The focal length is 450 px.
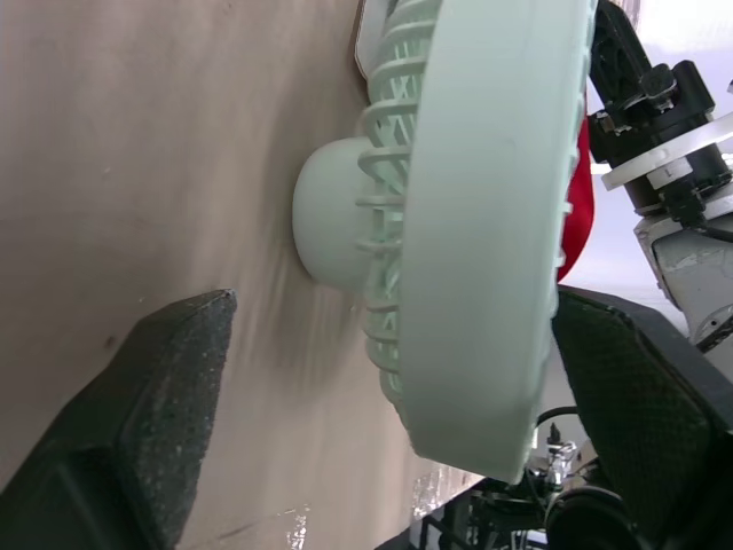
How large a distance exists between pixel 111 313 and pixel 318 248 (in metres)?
0.06

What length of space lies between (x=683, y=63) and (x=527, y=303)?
229 mm

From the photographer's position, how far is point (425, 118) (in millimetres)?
68

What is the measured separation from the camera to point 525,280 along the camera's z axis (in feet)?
0.22

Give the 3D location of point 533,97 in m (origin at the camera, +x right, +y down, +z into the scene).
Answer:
(0.024, -0.026, 0.065)

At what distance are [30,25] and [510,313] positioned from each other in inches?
3.62

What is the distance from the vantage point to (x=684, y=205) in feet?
0.75

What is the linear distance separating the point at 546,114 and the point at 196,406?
0.236ft

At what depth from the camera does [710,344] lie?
0.803 feet

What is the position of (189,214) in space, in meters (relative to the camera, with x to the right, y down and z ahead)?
(-0.042, -0.015, 0.106)

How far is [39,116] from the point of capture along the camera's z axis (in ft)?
0.25

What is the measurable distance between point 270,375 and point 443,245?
8.9 cm

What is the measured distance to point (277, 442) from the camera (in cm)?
14.6

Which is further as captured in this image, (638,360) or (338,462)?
(338,462)

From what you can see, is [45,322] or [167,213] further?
[167,213]

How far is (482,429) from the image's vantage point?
79 millimetres

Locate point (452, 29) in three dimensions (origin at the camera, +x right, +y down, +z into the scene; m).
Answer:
(0.013, -0.039, 0.070)

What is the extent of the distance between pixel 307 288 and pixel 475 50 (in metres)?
0.10

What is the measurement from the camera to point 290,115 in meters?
0.14

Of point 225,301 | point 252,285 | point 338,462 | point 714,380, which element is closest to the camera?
point 714,380

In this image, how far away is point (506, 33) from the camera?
0.221 ft

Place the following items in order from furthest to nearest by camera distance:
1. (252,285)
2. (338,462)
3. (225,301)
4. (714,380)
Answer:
1. (338,462)
2. (252,285)
3. (225,301)
4. (714,380)
